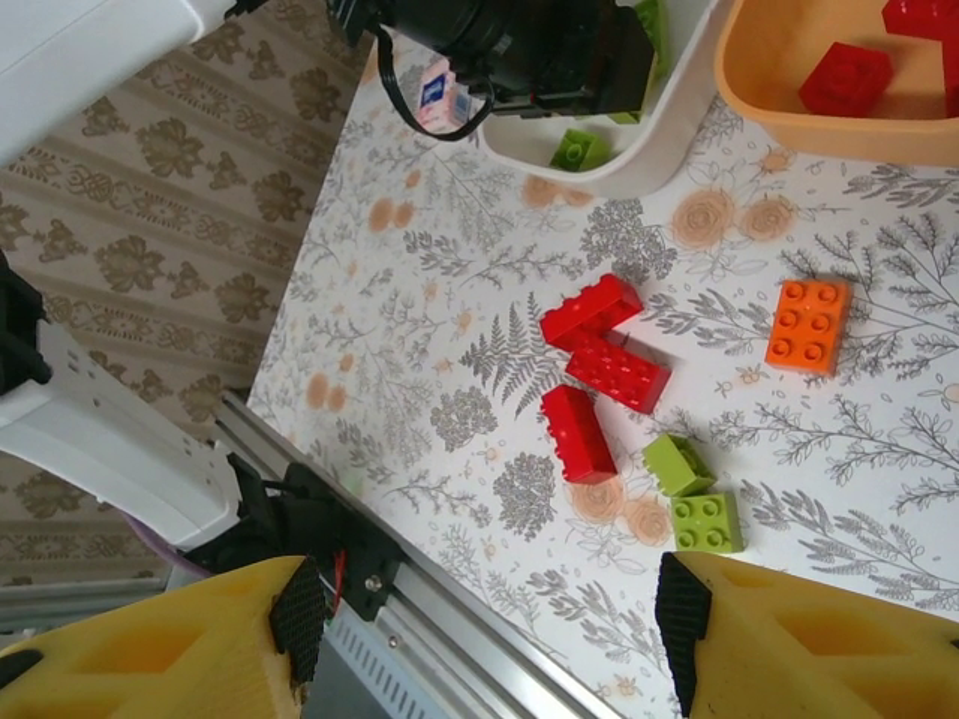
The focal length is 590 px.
Using top-left origin pixel coordinates, which of the red lego at [850, 78] or the orange lego at [814, 307] has the minimum vertical coordinate? Answer: the red lego
If the photo is trimmed a little at a time from the top, which of the orange lego at [814, 307] or the red lego at [850, 78] gets cut off first? Answer: the red lego
If the red lego at [850, 78] were knocked straight sideways toward the closer of the photo's left and right edges, which edge would it head for, right or left? Answer: right
